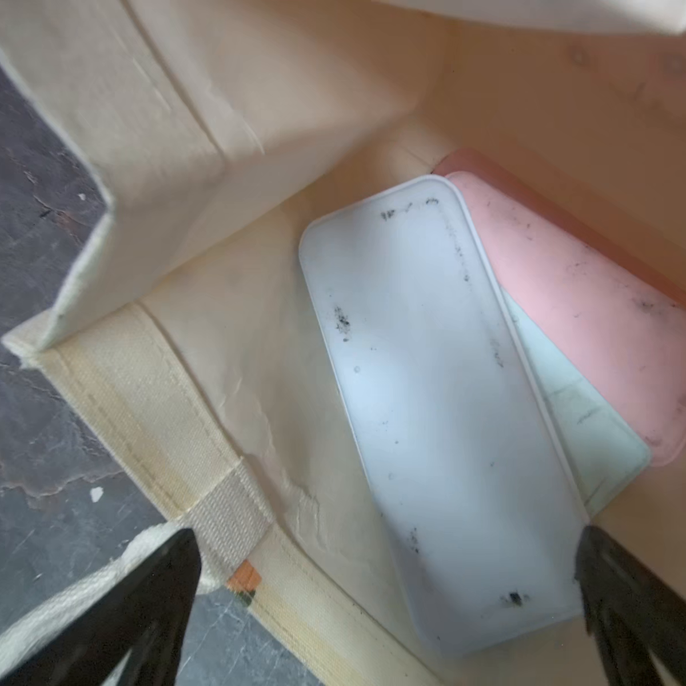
Q: How far does the arm still need to advance before the fingertips are even with the bag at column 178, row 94?
[A] 0.04 metres
[B] 0.02 metres
A: A
Q: What lateral offset do the fingertips have to make up to be aligned with the bag?
[A] right: 0.05 metres
[B] left: 0.05 metres
A: B
Q: For the bag, give the up-or-down offset from the gripper's boresight in the wrist image.
[A] up: 0.09 metres
[B] down: 0.09 metres
A: A
